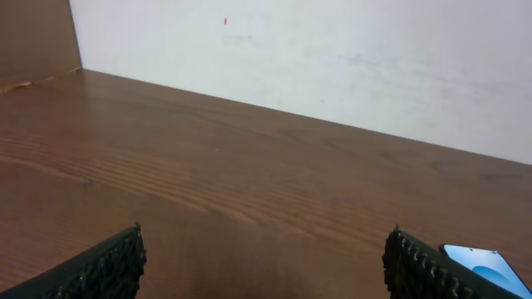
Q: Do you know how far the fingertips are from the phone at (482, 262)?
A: Distance is 35.0 cm.
